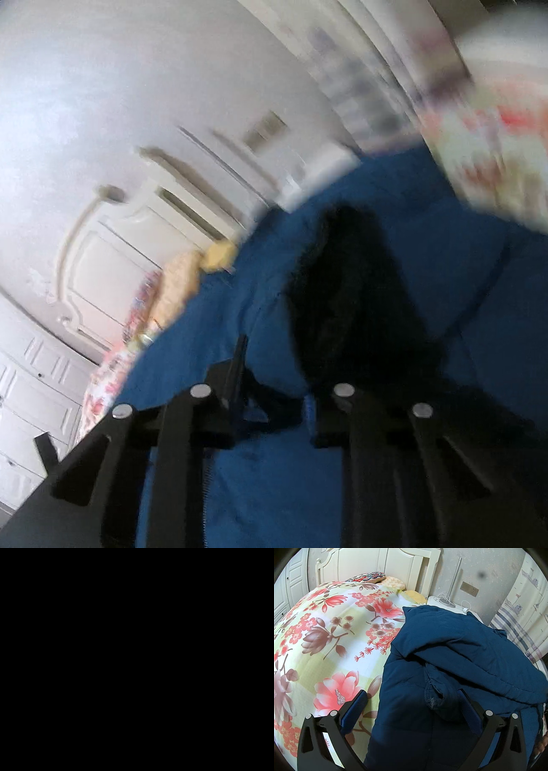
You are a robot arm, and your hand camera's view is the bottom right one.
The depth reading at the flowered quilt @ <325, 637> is 118 mm.
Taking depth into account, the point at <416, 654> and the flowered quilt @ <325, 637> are 139 mm apart.
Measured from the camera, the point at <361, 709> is 93 mm away.
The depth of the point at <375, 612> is 201 mm.
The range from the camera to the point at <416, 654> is 120 mm.
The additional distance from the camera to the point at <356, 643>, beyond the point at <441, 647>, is 34 mm.
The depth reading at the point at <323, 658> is 110 mm.
